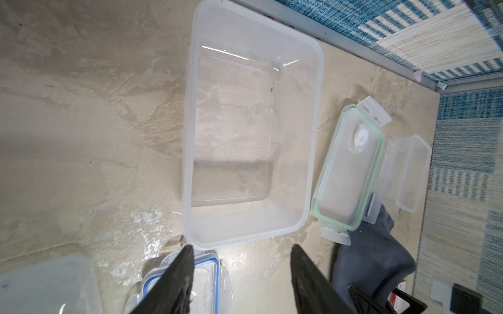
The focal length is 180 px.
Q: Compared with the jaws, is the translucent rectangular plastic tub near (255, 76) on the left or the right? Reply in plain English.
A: To grasp the translucent rectangular plastic tub near (255, 76), the jaws have to slide right.
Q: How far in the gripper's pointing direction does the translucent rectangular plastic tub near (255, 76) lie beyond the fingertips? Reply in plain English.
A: The forward offset of the translucent rectangular plastic tub near (255, 76) from the gripper's fingertips along the tool axis is 18 cm.
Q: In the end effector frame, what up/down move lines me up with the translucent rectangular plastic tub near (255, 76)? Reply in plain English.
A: The gripper's vertical error to the translucent rectangular plastic tub near (255, 76), expressed in its own frame, is 7 cm up.
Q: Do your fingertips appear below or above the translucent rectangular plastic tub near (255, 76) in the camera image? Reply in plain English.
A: In the camera image, the fingertips are below the translucent rectangular plastic tub near (255, 76).
